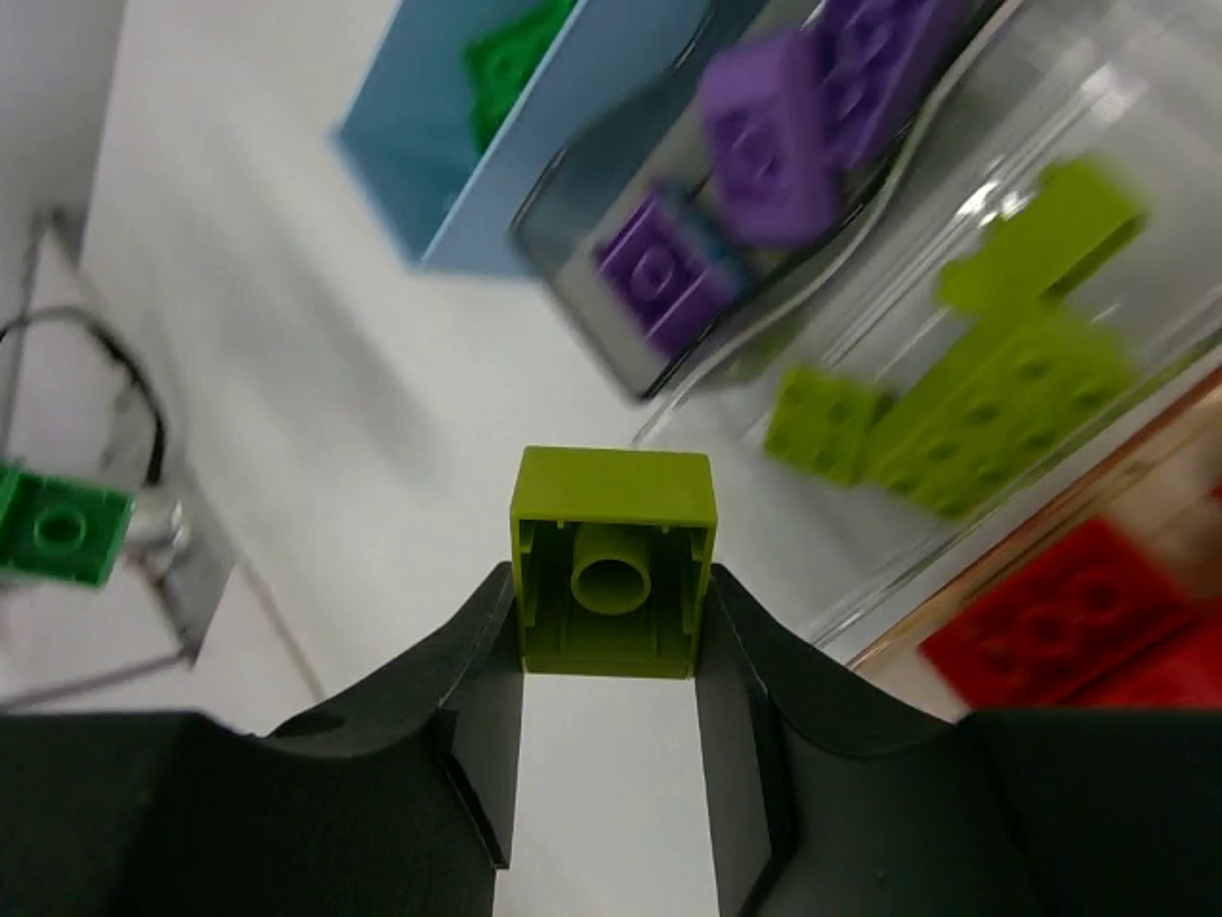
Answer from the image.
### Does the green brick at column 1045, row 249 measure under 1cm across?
nope

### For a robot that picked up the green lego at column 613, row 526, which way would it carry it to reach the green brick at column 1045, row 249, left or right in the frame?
right

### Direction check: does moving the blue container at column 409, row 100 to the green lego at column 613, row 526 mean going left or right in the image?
right

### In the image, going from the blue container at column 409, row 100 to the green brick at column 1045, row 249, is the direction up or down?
down

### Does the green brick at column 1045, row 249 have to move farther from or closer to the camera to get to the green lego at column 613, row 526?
closer

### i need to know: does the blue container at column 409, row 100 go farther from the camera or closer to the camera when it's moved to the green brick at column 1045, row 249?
closer

